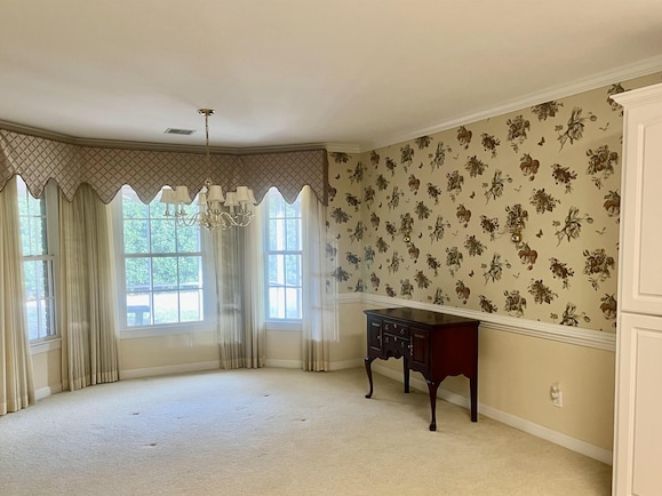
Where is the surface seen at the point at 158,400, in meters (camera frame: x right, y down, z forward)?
(-1.58, 1.40, 4.41)

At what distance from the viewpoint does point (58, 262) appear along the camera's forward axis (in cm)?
469

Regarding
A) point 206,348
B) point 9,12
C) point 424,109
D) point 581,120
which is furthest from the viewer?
point 206,348

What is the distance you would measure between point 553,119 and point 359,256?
266 cm

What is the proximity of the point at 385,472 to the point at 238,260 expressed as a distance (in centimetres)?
313

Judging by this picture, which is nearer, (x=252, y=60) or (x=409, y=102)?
(x=252, y=60)

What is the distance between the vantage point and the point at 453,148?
427cm

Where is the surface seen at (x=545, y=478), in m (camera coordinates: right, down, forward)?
(1.30, 1.40, 2.98)

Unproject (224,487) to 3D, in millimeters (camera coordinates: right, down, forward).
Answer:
(-631, 1421, 2870)

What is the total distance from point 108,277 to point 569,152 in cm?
433

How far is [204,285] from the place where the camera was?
5.52 metres

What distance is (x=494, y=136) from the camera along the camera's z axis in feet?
12.7

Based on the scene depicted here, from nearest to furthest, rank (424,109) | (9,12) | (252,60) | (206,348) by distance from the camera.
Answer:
(9,12)
(252,60)
(424,109)
(206,348)

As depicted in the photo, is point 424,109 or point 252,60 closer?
point 252,60

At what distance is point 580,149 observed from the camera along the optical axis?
3.28 metres

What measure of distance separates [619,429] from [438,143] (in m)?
2.68

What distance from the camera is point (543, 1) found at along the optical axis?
2084mm

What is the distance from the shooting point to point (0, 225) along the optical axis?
13.3 ft

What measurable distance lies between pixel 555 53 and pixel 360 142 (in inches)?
108

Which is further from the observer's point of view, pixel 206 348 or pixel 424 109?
pixel 206 348

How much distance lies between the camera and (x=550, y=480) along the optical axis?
2954 mm

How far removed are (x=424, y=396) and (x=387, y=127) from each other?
251 cm

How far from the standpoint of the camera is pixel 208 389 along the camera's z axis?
187 inches
